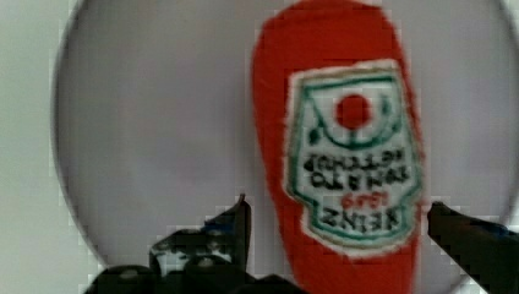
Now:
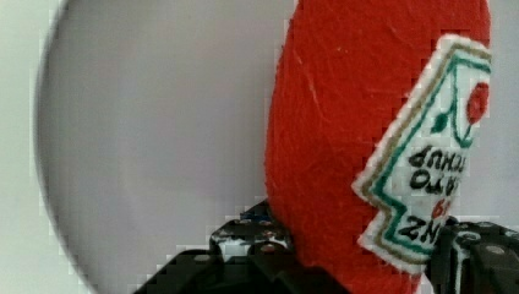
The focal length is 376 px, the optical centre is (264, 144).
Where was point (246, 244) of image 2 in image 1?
moved
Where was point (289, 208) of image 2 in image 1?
moved
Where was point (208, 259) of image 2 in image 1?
on the gripper
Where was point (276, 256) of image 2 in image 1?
on the gripper
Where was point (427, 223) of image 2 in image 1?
moved
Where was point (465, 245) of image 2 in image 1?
on the gripper
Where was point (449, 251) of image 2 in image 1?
on the gripper
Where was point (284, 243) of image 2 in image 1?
on the gripper
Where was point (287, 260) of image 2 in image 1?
on the gripper
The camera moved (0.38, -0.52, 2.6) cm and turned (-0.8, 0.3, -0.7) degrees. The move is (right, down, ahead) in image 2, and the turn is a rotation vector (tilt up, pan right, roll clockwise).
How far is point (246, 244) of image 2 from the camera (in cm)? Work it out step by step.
Same point in image 1: it moved, so can't triangulate
Depth by eye ≈ 11.5 cm
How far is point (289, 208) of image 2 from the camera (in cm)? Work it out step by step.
Same point in image 1: it moved, so can't triangulate
Depth by eye ≈ 13.0 cm
